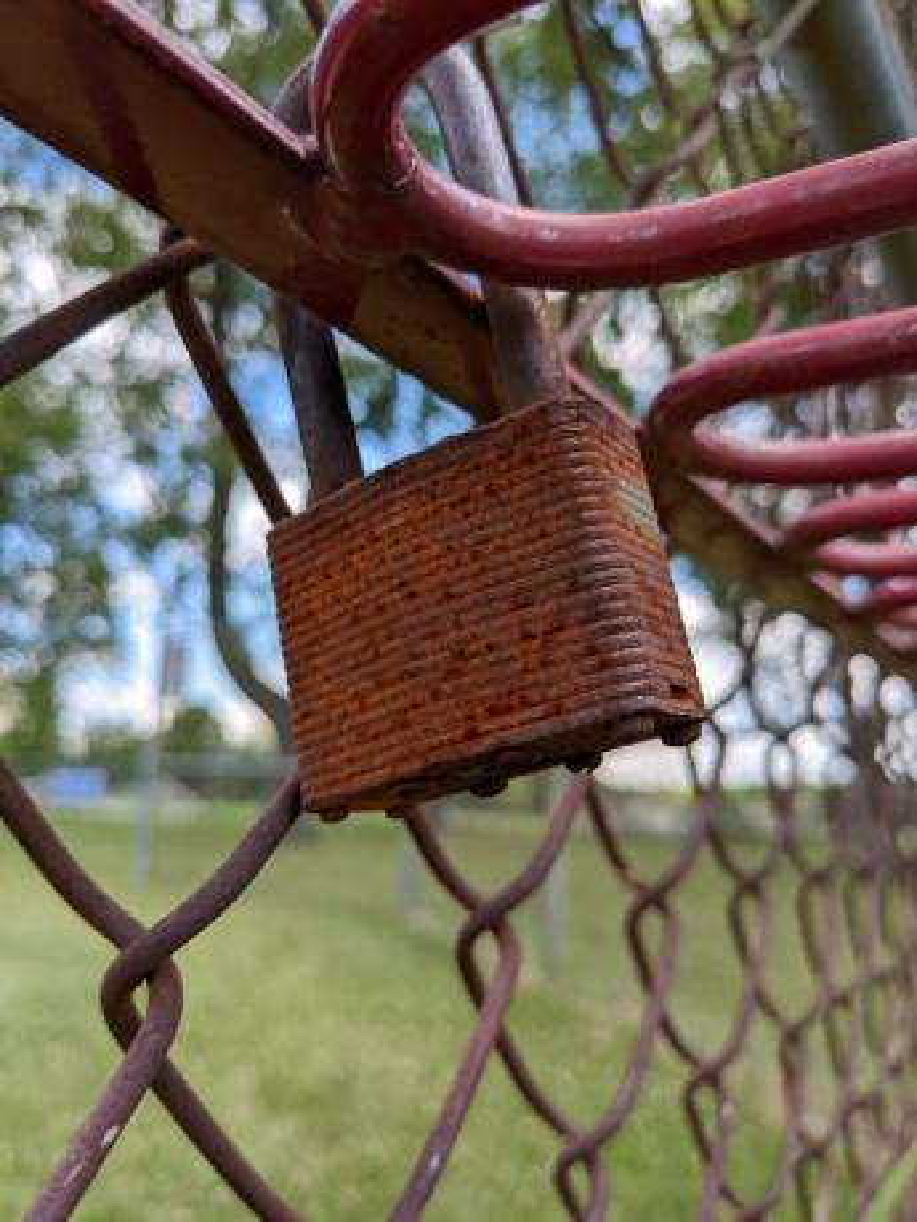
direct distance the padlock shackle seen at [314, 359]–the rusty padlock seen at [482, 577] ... 3.8 cm.
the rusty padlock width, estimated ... 3.9 cm.
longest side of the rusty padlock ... 6.9 cm.
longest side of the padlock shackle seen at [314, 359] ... 4.4 cm.
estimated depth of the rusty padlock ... 19.4 cm.
